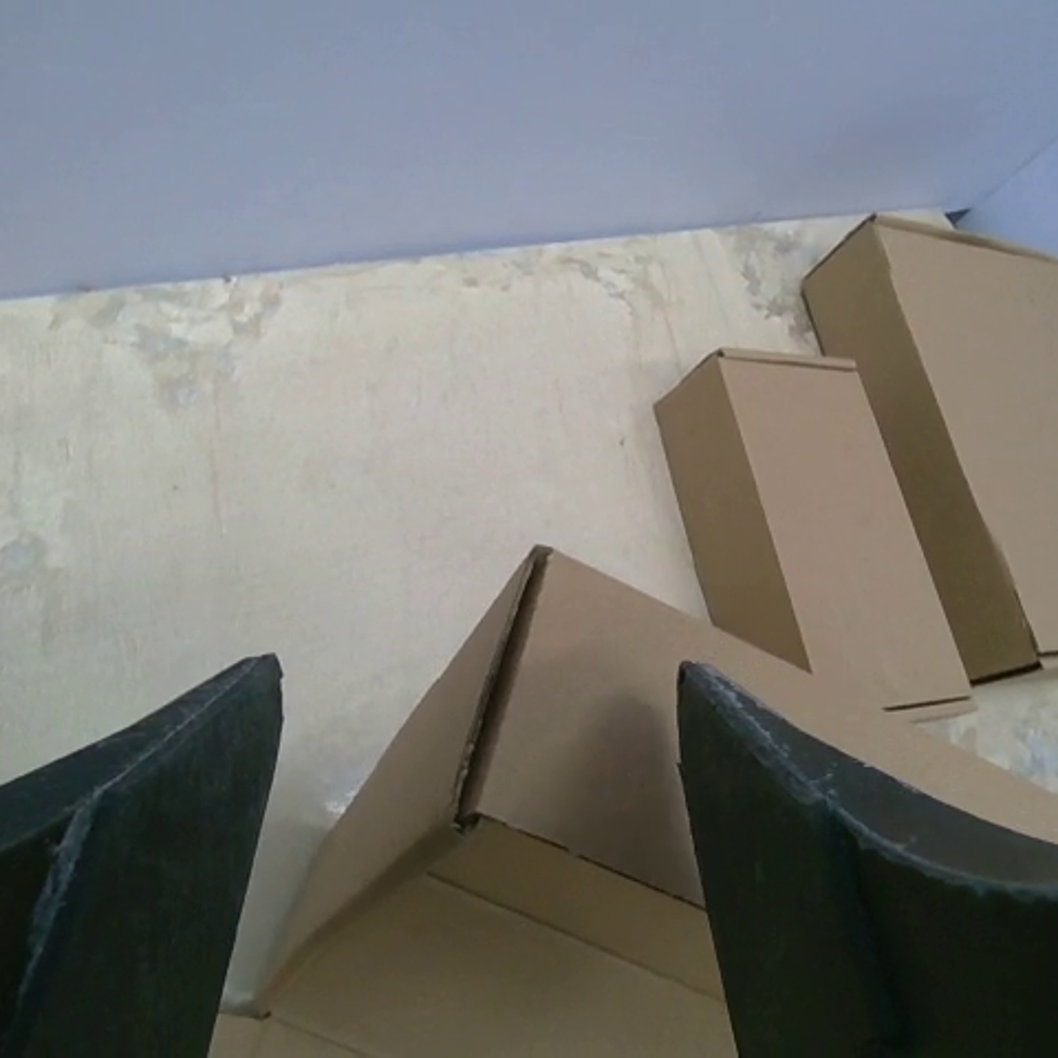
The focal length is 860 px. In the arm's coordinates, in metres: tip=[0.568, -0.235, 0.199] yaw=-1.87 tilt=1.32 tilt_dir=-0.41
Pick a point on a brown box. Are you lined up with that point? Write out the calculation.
Brown box: at (501, 898)
Where the gripper would land if it went straight down: (473, 679)
Error right in the picture: about 0.010 m
Error up in the picture: about -0.033 m
Picture right, in the arm's axes = (cos(yaw), sin(yaw)) = (cos(-1.87), sin(-1.87)) = (-0.295, -0.956)
Picture up, in the arm's axes = (-sin(yaw), cos(yaw)) = (0.956, -0.295)
Move = error right * picture right + error up * picture up = 0.010 * (-0.295, -0.956) + (-0.033) * (0.956, -0.295) = (-0.034, 0.000) m
Target = tip + move = (0.568, -0.235) + (-0.034, 0.000) = (0.534, -0.235) m
Length of the move = sqrt((-0.034)^2 + 0.000^2) = 0.034 m
Lined up (within 0.02 m)? 0.034 >= 0.02, so no
